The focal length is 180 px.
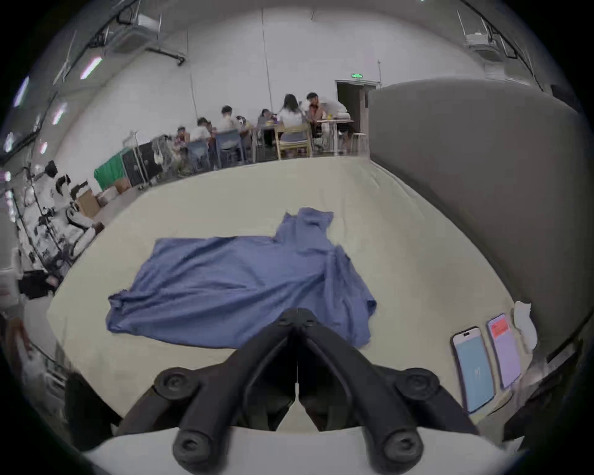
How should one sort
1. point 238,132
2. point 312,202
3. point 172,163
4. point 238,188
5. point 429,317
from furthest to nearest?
point 172,163 → point 238,132 → point 238,188 → point 312,202 → point 429,317

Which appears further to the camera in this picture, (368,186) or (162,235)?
(368,186)

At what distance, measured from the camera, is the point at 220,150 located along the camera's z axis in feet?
8.931

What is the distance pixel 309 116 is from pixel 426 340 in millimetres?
3030

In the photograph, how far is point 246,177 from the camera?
3.150ft

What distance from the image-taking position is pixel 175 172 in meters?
3.197

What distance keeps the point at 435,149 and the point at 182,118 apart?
693.1 cm

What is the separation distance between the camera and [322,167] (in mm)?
979

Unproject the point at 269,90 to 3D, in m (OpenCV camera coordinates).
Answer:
(-0.827, -4.488, 4.106)

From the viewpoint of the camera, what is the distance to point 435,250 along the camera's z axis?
376 mm

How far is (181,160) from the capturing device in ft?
10.078

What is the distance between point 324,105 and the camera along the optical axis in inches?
114.29

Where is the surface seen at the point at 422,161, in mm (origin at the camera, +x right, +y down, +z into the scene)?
(528, -320, 573)

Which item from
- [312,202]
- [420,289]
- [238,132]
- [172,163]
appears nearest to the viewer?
[420,289]

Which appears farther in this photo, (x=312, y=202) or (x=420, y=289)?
(x=312, y=202)

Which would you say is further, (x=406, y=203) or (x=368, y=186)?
(x=368, y=186)

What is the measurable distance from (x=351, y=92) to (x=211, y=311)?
22.440ft

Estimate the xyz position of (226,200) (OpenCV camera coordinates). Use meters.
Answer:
(-0.309, -0.166, 0.727)

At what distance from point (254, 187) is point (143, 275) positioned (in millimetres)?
600

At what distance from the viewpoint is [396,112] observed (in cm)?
65.3

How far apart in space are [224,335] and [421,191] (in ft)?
2.779

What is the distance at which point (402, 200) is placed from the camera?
598 mm

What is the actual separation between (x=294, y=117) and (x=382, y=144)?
1.875 m
